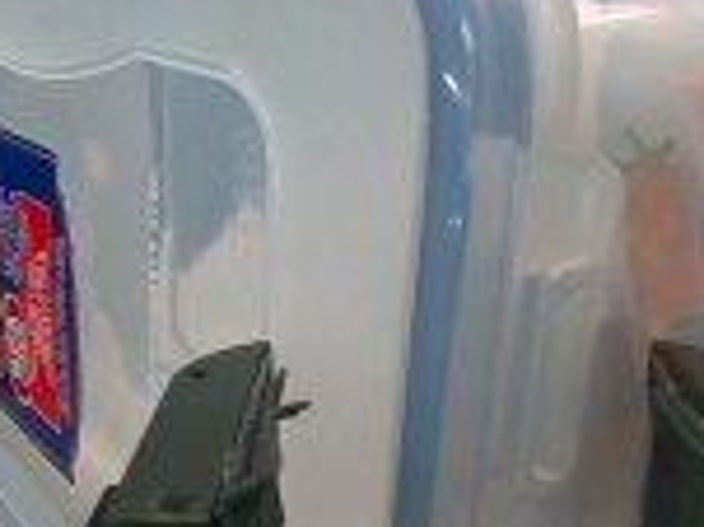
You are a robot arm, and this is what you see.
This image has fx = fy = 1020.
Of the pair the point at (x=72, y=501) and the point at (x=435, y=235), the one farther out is the point at (x=72, y=501).
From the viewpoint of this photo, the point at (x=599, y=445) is 0.097 m away.
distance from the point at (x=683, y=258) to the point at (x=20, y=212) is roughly 0.140 m
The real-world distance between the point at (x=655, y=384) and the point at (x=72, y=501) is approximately 0.146 m.
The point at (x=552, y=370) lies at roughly 0.090 m from the camera.
